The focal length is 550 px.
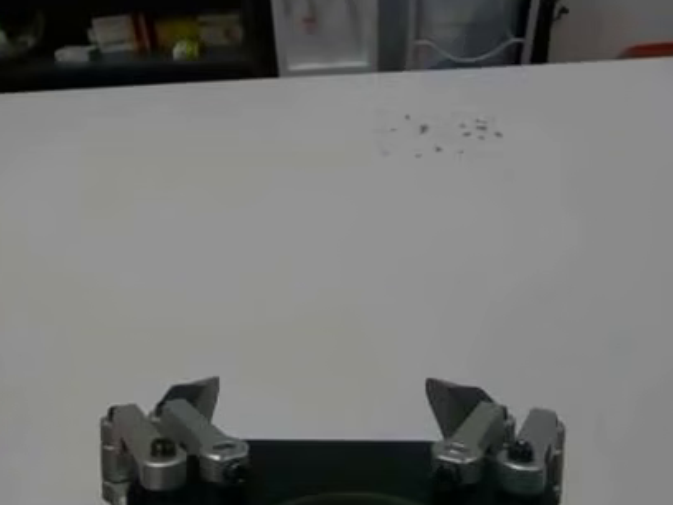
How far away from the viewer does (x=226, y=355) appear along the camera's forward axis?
1.076 ft

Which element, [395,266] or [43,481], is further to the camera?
[395,266]

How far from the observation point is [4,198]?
1.591ft

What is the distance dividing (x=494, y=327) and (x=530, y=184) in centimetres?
17.1

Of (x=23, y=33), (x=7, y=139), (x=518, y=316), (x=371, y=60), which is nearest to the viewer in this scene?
(x=518, y=316)

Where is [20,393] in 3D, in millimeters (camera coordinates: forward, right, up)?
(310, -188, -84)

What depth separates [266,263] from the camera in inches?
15.62

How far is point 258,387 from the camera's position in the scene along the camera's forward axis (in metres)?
0.31

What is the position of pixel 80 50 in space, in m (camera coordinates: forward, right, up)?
(1.773, -0.856, 0.673)

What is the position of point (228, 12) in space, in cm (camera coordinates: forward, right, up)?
(180.4, -36.0, 79.5)

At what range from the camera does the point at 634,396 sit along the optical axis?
0.30 m

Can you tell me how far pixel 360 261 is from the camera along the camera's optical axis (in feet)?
1.29

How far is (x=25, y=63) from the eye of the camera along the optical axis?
1.78 meters

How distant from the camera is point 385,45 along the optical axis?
1.88 m

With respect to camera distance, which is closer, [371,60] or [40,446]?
[40,446]

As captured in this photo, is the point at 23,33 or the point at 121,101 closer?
the point at 121,101

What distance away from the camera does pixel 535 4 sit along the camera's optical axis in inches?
59.61

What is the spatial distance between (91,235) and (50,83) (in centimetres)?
176.8

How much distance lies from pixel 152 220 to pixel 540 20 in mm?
1649

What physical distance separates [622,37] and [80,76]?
1.78 metres

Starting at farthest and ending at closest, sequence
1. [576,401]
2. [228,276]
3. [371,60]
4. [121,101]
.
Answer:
[371,60]
[121,101]
[228,276]
[576,401]

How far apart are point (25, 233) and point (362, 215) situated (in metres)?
0.28

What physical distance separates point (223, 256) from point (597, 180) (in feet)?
1.01
